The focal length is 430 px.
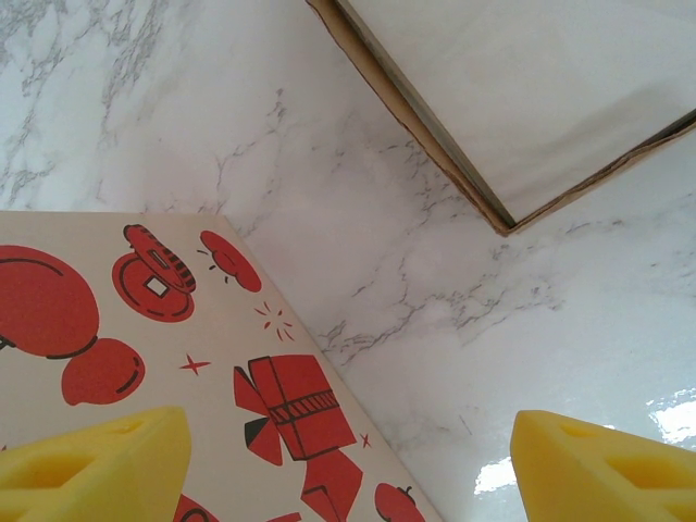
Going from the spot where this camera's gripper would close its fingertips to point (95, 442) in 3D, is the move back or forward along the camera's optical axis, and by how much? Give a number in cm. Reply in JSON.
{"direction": "back", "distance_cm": 2.0}

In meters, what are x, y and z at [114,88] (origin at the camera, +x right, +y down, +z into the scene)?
(-0.149, -0.112, 0.271)

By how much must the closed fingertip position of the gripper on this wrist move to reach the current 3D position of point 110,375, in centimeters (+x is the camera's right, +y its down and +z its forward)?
(-7.4, -0.2, 3.7)

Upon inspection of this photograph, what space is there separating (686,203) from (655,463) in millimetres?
123

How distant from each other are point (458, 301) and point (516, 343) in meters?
0.030

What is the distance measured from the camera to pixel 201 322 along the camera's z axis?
0.571 feet

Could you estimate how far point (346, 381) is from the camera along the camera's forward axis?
22.1 cm

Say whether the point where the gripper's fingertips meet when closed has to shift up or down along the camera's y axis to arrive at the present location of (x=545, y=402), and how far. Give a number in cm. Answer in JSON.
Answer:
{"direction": "down", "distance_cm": 2.3}

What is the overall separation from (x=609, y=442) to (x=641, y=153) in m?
0.096

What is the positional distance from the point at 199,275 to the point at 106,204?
0.142 meters

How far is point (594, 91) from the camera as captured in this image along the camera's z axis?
5.37 inches

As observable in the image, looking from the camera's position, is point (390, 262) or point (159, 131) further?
point (159, 131)

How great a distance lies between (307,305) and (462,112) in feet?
0.402

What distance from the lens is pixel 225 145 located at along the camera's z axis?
0.781 feet

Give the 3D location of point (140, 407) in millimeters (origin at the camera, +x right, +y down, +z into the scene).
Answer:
(-64, 44, 131)

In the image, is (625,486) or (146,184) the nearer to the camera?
(625,486)

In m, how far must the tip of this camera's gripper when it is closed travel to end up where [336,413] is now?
0.112

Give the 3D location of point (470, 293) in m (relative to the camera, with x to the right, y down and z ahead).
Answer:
(0.054, 0.013, 0.189)

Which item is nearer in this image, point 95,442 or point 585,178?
point 95,442

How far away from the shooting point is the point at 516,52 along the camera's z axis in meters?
0.145

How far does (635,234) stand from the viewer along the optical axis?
0.525 feet

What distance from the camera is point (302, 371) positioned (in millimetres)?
201

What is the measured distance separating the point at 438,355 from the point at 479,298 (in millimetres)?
33

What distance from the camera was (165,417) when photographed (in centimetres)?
8.4

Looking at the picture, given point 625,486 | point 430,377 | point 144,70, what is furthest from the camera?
point 144,70

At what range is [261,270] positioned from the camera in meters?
0.234

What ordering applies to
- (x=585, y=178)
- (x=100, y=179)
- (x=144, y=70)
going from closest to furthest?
(x=585, y=178) < (x=144, y=70) < (x=100, y=179)
